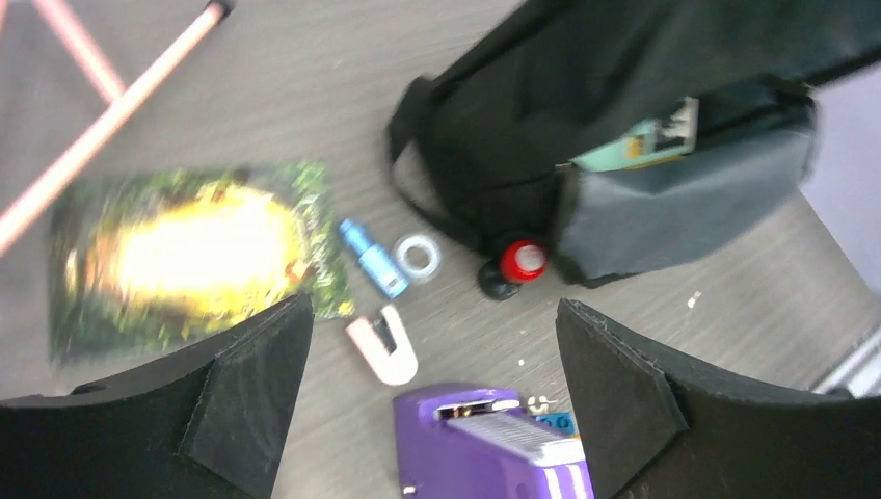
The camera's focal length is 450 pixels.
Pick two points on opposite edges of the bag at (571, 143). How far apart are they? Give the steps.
Actual span ≈ 36.4 cm
Edge pixels: (389, 143), (815, 143)
Span in pixels = 815 - 389 = 426 px
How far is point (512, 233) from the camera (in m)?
0.415
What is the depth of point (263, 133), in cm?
43.5
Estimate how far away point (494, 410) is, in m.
0.341
